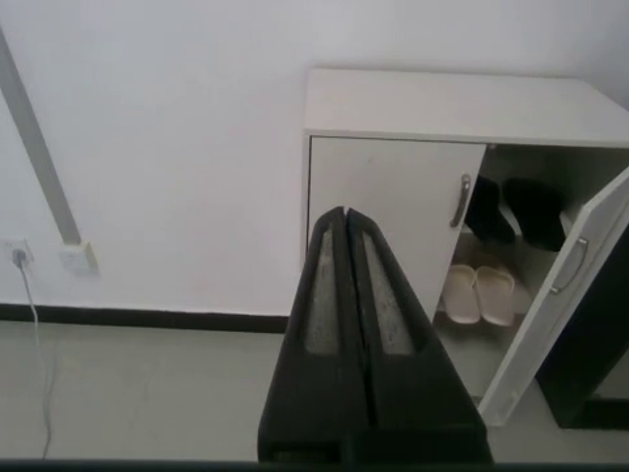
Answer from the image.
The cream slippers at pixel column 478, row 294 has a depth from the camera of 83.9 cm.
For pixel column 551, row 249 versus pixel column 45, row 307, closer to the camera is pixel column 551, row 249.
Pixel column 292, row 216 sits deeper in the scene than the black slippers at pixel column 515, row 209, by 16.6 cm.
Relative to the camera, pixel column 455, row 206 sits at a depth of 59.3 cm.
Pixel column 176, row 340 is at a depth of 110.9 cm.
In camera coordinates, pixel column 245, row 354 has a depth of 108.5 cm.
